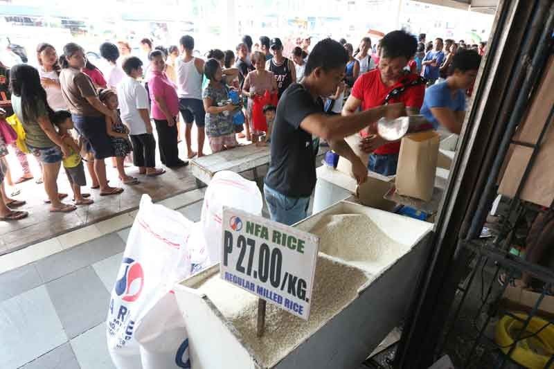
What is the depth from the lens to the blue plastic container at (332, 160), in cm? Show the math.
Edges: (333, 150), (328, 166)
True size across the line of sight ≈ 11.5 cm
Apparent size = √((333 − 328)² + (166 − 150)²) = 17 px
Focal length ≈ 320 px
Distance = focal length × true size / apparent size = 320 × 11.5 / 17 = 216.5 cm
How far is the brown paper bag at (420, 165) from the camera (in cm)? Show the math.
Edges: (429, 130), (420, 200)
True size across the line of sight ≈ 37.1 cm
Apparent size = √((429 − 420)² + (200 − 130)²) = 71 px
Distance = focal length × true size / apparent size = 320 × 37.1 / 71 = 167.2 cm
